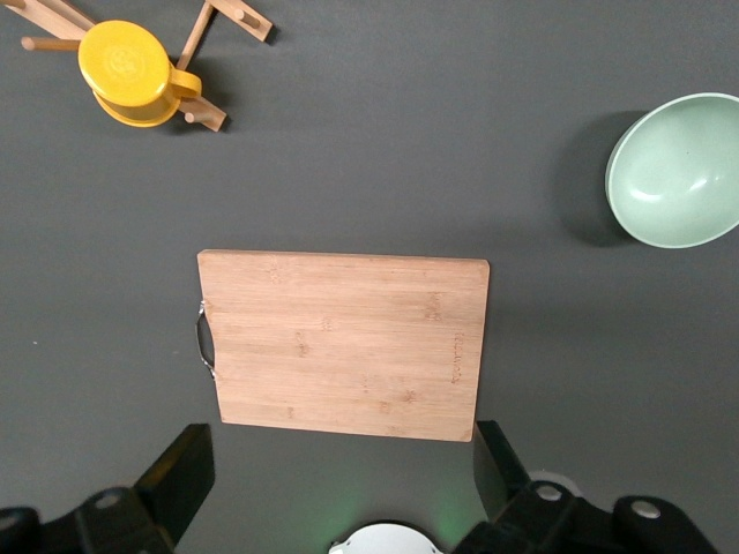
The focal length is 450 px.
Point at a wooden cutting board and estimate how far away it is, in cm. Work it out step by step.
Pixel: (363, 345)
Endpoints: (213, 339), (480, 350)
Apparent size = √((480 - 213)² + (350 - 339)²) = 267 px
Physical size ≈ 32.4 cm
Distance = focal length · physical size / apparent size = 450 · 32.4 / 267 = 54.6 cm
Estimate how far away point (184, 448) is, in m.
0.130
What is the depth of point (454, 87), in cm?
43.5
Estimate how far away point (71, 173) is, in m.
0.508
